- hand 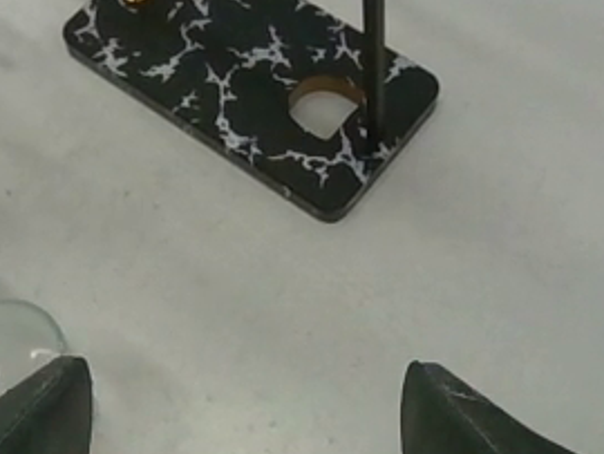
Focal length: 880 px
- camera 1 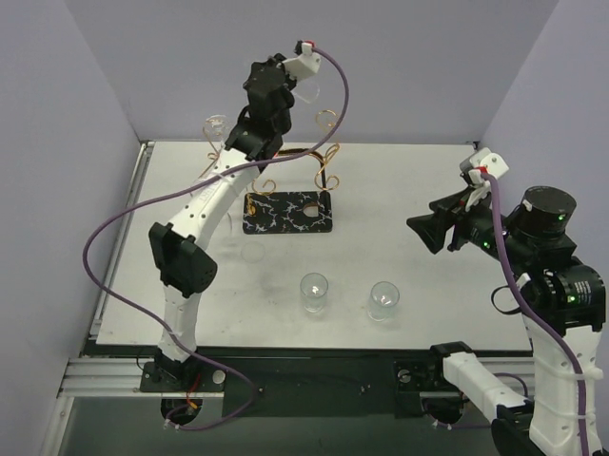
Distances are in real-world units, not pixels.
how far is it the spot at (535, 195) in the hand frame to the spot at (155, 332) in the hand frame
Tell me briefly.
27.9 centimetres
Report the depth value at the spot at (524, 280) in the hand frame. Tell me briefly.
59.5 centimetres, roughly.
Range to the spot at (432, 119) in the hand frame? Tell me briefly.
Looks like 65.2 centimetres.
